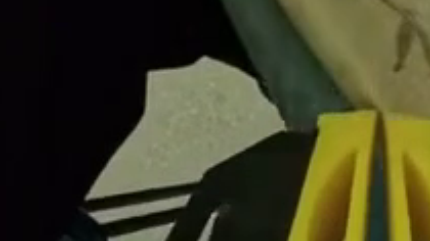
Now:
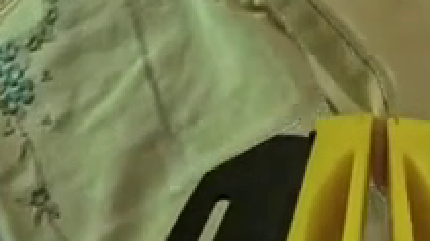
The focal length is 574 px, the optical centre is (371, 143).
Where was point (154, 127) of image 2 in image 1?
out of view
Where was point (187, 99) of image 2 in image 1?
out of view
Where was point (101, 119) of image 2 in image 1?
out of view
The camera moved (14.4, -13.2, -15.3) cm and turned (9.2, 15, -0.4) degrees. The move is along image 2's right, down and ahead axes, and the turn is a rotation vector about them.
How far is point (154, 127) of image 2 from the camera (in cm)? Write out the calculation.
Match in image 1: out of view, so can't triangulate
Depth ≈ 36.8 cm
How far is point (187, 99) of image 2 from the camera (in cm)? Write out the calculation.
Match in image 1: out of view, so can't triangulate
Depth ≈ 36.9 cm
